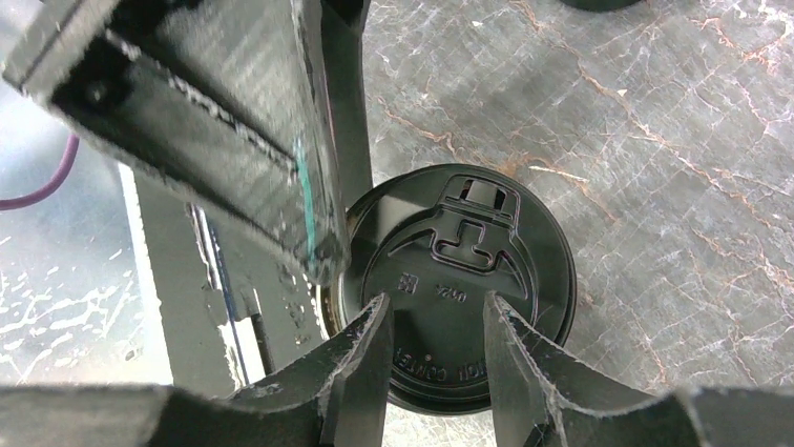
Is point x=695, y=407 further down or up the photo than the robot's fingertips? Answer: down
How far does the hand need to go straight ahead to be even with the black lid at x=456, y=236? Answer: roughly 2.5 centimetres
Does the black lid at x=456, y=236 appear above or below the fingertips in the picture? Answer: above
